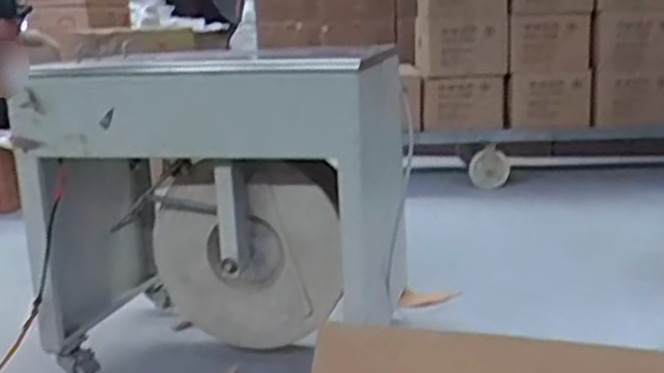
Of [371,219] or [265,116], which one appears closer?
[265,116]

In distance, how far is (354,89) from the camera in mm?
1483

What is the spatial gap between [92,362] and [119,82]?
2.219ft

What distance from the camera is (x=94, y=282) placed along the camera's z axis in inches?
78.75

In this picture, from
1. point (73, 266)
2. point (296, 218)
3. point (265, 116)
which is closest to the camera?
point (265, 116)

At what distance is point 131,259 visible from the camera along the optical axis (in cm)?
209.2

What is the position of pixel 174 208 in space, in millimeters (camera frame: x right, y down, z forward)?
(-357, 51, 1745)

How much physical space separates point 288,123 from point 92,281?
805 millimetres

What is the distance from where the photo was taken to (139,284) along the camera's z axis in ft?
7.007

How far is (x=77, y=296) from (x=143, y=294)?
22.4cm

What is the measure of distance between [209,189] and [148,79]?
298 millimetres

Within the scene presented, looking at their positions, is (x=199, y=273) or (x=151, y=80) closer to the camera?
(x=151, y=80)

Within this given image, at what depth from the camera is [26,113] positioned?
5.345ft

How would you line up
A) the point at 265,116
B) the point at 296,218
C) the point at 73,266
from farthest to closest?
the point at 73,266 > the point at 296,218 > the point at 265,116

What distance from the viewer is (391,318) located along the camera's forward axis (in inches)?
78.78

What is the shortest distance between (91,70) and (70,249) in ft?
1.826

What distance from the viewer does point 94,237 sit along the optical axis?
1977mm

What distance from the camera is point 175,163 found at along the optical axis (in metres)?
1.678

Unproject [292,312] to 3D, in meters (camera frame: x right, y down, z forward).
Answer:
(-0.094, 0.297, 1.798)

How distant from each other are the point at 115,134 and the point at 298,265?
499 mm

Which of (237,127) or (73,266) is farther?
(73,266)

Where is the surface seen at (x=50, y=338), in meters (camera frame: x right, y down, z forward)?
(-0.634, 0.342, 1.734)

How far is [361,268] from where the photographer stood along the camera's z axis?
1.818 m
